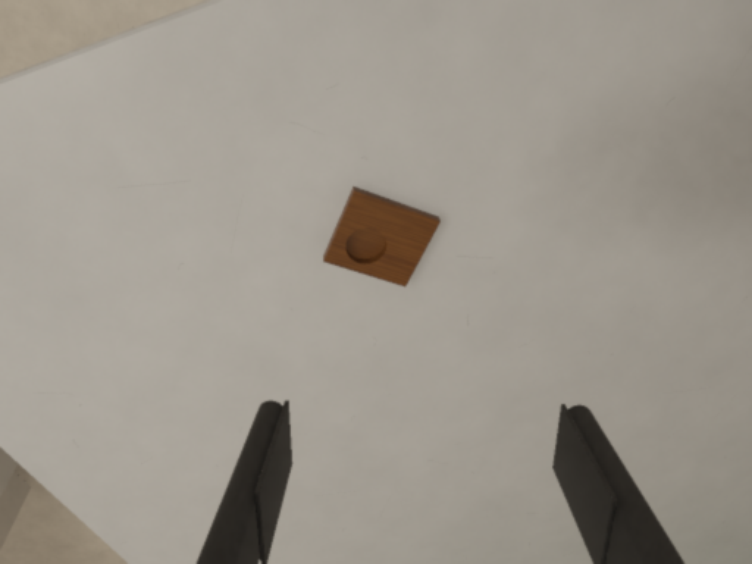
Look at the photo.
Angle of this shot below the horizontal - 56°
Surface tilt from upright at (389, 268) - 90°
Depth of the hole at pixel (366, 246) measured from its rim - 0.3 inches
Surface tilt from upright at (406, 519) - 90°
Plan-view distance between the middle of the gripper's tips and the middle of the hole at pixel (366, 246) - 3.1 inches
